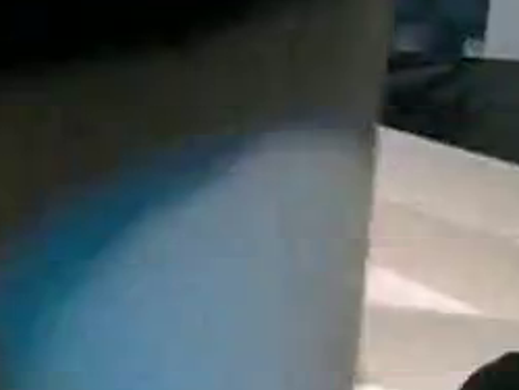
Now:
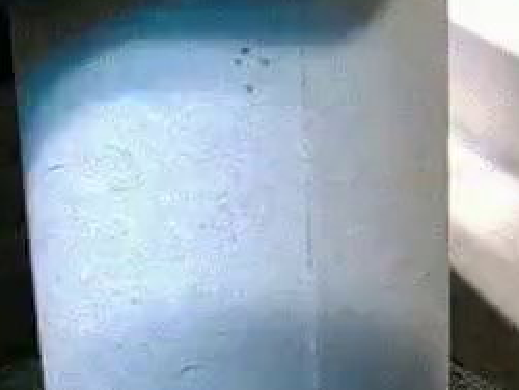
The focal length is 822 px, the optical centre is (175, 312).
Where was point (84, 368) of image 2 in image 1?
moved
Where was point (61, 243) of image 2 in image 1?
moved
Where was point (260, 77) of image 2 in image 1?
moved
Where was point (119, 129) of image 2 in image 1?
moved
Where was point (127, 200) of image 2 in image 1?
moved
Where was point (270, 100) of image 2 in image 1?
moved
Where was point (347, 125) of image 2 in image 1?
moved
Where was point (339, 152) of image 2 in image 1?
moved
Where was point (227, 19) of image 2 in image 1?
moved
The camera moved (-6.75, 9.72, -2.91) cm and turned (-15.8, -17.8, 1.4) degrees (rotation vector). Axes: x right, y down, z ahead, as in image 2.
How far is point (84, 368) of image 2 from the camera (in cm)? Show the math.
Match in image 1: it moved, so can't triangulate
Depth by eye: about 7.4 cm
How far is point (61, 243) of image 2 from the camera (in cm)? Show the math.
Match in image 1: it moved, so can't triangulate
Depth by eye: about 7.3 cm
